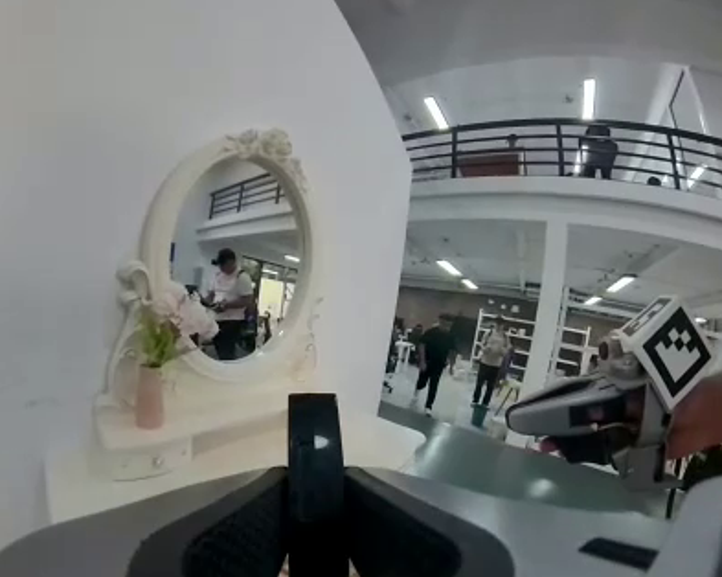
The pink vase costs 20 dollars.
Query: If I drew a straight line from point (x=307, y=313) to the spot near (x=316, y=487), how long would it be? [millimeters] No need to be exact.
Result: 840 millimetres
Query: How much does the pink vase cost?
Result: The pink vase costs 20 dollars.
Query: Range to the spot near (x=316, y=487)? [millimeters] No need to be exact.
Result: 81 millimetres
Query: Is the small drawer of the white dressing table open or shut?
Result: The small drawer is shut.
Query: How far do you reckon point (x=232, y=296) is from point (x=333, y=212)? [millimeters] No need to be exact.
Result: 489 millimetres
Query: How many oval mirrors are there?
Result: There is one oval mirror.
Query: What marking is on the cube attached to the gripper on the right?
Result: It has a blocky black and white square marker on it.
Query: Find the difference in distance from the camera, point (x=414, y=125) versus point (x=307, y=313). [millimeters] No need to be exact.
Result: 4255 millimetres
